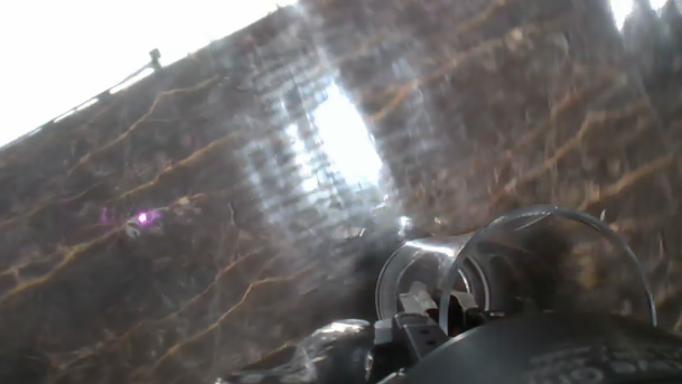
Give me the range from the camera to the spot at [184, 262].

It's roughly 355 mm from the lens.

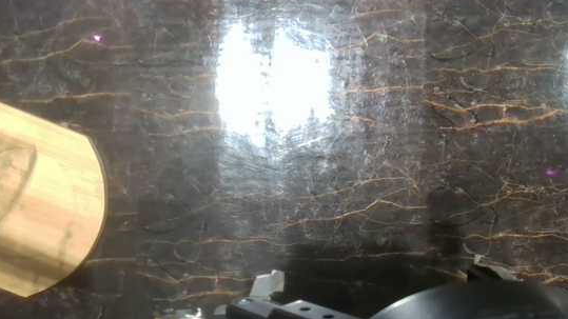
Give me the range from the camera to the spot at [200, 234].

It's roughly 425 mm from the lens.

